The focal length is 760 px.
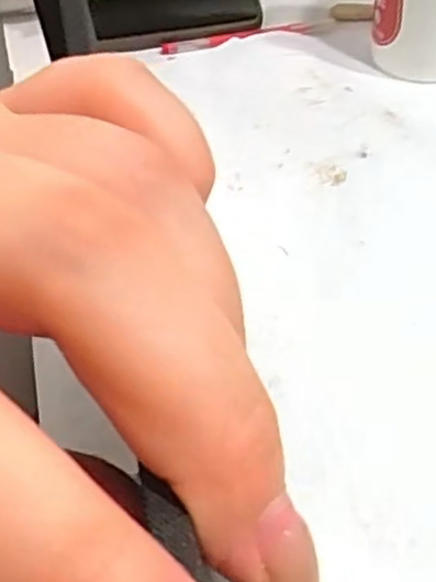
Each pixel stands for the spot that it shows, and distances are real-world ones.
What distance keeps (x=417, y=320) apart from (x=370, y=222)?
0.076 metres

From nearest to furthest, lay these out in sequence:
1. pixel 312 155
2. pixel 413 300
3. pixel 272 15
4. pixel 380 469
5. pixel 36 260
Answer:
1. pixel 36 260
2. pixel 380 469
3. pixel 413 300
4. pixel 312 155
5. pixel 272 15

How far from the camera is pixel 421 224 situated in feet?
1.532

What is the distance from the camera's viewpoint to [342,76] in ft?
1.874

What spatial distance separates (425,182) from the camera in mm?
490

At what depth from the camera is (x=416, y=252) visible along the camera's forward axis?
0.455 m

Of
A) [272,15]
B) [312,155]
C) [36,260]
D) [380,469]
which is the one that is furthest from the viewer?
[272,15]

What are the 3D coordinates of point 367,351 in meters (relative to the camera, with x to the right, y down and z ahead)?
(0.078, 0.032, 0.411)

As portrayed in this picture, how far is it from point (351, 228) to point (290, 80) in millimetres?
153

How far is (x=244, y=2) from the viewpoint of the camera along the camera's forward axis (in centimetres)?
66.6

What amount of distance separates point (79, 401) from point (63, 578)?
0.337 m

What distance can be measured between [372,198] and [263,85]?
0.454ft

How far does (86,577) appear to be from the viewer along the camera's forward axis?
0.077m

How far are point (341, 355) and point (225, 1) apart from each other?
1.300 ft

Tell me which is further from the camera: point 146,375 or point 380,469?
point 380,469

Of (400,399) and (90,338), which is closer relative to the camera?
(90,338)

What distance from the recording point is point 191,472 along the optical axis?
0.306ft

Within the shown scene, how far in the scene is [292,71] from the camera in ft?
1.875

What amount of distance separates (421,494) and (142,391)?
29.3cm

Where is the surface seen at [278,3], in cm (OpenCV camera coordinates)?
(5.4, -25.9, 68.3)

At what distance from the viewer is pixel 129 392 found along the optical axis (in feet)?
0.302

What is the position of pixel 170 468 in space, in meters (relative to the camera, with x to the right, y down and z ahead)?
(-0.006, 0.022, 0.094)

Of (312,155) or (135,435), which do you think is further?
(312,155)
